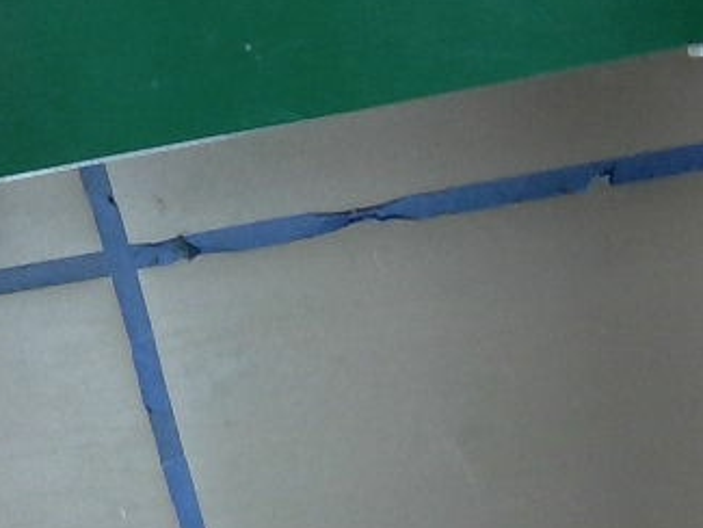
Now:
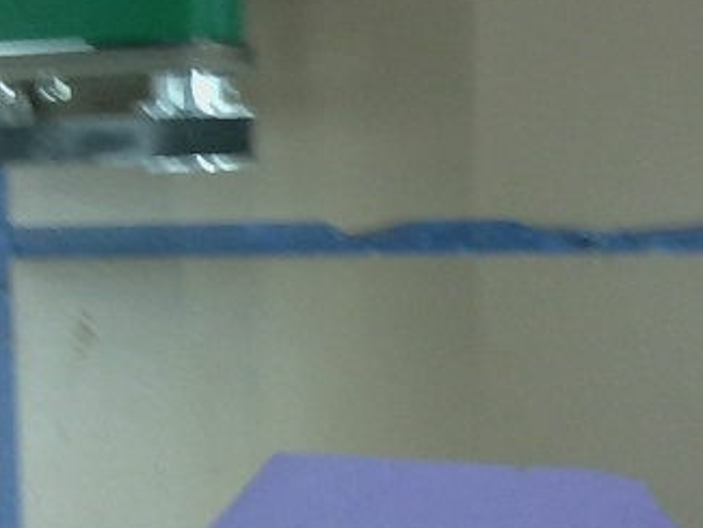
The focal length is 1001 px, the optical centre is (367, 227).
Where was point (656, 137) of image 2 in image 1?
out of view
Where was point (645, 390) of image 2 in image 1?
out of view
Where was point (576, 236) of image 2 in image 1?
out of view
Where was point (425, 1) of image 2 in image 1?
out of view
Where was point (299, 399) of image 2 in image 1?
out of view
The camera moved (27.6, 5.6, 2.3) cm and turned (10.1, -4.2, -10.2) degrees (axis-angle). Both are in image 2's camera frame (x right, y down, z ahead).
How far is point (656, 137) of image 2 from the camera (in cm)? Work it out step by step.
Same point in image 1: out of view, so can't triangulate
Depth: about 27.4 cm
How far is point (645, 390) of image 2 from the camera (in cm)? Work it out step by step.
Same point in image 1: out of view, so can't triangulate
Depth: about 28.1 cm
